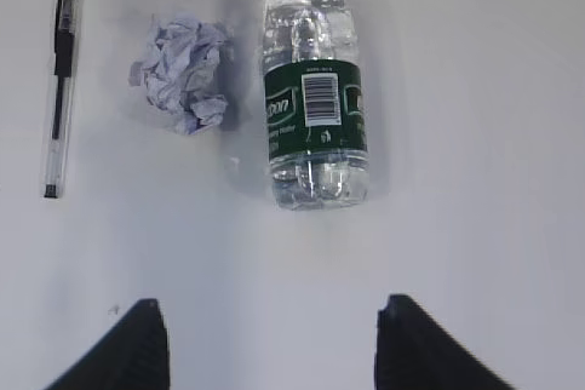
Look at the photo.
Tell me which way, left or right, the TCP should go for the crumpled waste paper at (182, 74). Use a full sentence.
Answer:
Relative to my fingers, the crumpled waste paper at (182, 74) is on my left.
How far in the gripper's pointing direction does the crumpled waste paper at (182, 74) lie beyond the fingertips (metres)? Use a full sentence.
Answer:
Only counting the approach direction, the crumpled waste paper at (182, 74) is forward of the fingertip plane by 0.247 metres.
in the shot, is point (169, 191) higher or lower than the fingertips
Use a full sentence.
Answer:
In the shot, point (169, 191) appears higher than the fingertips.
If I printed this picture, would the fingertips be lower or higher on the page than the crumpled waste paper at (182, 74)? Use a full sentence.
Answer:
In the picture, the fingertips appear lower than the crumpled waste paper at (182, 74).
